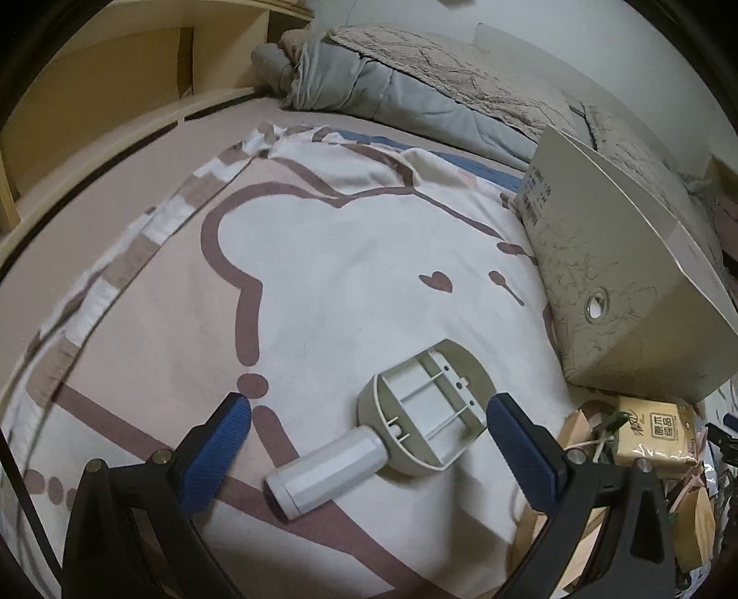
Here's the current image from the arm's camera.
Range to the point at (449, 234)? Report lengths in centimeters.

Approximately 23.2 centimeters.

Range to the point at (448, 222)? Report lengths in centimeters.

Approximately 24.5 centimeters.

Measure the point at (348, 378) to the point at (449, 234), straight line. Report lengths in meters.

Approximately 0.165 meters.

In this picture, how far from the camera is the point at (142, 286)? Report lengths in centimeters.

Approximately 11.5 centimeters.

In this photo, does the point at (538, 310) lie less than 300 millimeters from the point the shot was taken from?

Yes.

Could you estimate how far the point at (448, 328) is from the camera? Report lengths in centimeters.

Approximately 16.3 centimeters.

